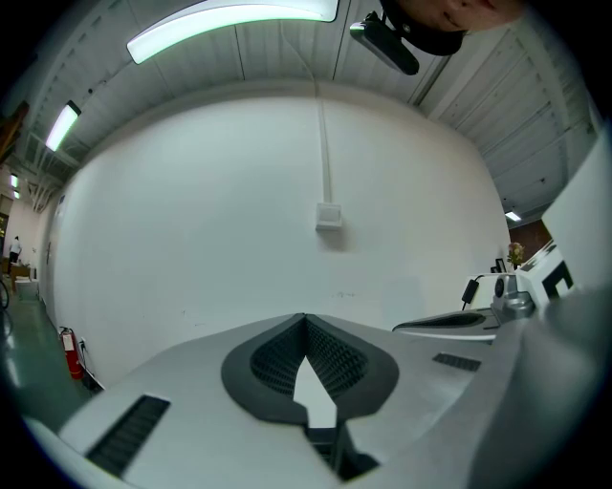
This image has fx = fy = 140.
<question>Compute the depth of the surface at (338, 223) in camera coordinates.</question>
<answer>About 18 inches.</answer>
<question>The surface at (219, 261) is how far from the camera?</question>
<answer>Somewhere near 18 inches.</answer>
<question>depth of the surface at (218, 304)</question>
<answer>Depth: 16 inches.</answer>
